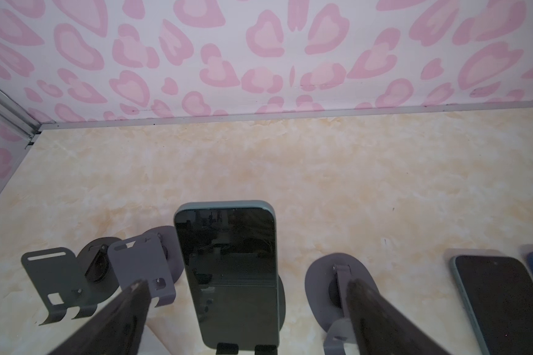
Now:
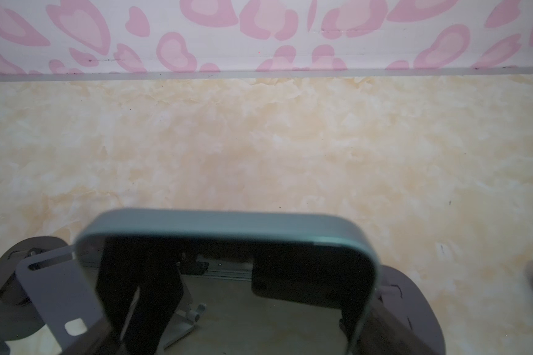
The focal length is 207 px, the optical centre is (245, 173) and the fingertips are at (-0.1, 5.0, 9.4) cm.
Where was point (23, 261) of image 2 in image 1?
[111, 245]
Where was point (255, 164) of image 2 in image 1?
[253, 184]
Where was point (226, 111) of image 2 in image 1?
[232, 145]
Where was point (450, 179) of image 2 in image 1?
[394, 192]
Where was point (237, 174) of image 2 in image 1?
[240, 191]
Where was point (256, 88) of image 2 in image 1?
[255, 128]
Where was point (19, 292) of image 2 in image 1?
[95, 273]
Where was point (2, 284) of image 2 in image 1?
[88, 266]
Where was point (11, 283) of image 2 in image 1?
[92, 266]
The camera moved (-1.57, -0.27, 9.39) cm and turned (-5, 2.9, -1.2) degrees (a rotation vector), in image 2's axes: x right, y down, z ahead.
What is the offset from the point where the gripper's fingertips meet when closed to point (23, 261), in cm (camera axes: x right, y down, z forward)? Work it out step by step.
Same point in image 1: (111, 245)
Lens distortion: small
With the camera's turn undone = (111, 245) rotated by (5, -2.9, 1.2) degrees = (98, 224)
Shift in x = 98 - 23 = 75 px
Pixels from centre = 98 - 245 = -147 px
Depth = (focal length × move right - pixels from centre × move ahead) / shift = (207 × (-1.57) - (-147) × 9.39) / 75 = (-324.99 - (-1380.33)) / 75 = 1055.34 / 75 = 14.1 cm
Right of the camera ≈ -15.3 cm
Down from the camera ≈ 5.7 cm
From the fingertips = (right, down, depth) - fingertips = (-15.3, 5.7, 14.1) - (-0.1, 5.0, 9.4) = (-15.2, 0.7, 4.7) cm
Would the fingertips close on that exact spot? no
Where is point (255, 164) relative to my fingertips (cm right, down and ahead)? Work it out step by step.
Same point in image 1: (253, 184)
Lens distortion: small
With the camera's turn undone = (253, 184) rotated by (5, -2.9, 1.2) degrees = (242, 166)
Shift in x = 242 - 255 = -13 px
Pixels from centre = 242 - 245 = -3 px
Depth = (focal length × move right - pixels from centre × move ahead) / shift = (207 × (-1.57) - (-3) × 9.39) / (-13) = (-324.99 - (-28.17)) / (-13) = -296.82 / (-13) = 22.8 cm
Right of the camera = (x - centre x) × depth / focal length = (255 - 245) × 22.8 / 207 = 1.1 cm
Down from the camera = (y - centre y) × depth / focal length = (164 - 173) × 22.8 / 207 = -1.0 cm
From the fingertips = (right, down, depth) - fingertips = (1.1, -1.0, 22.8) - (-0.1, 5.0, 9.4) = (1.2, -6.0, 13.4) cm
Would the fingertips close on that exact spot? no
